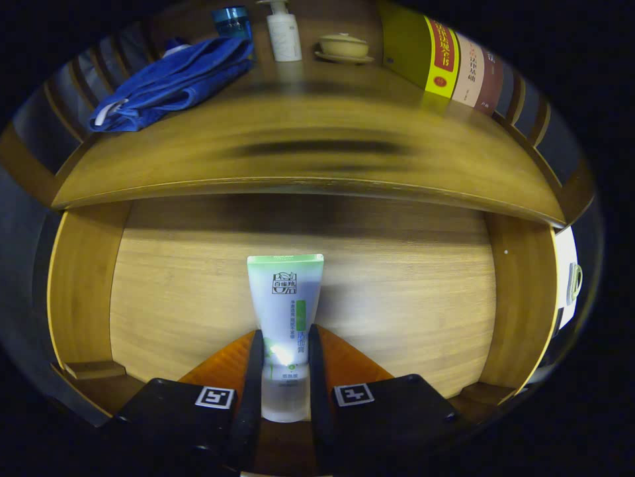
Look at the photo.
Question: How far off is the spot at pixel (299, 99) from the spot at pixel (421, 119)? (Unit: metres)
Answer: 0.099 m

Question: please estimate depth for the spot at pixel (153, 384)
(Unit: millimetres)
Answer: 47 mm

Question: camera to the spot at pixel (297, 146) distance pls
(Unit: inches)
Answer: 4.5 in

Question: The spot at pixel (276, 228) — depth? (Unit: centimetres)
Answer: 22.6 cm

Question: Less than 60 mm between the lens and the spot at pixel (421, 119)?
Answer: no

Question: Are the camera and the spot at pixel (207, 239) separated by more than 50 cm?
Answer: no

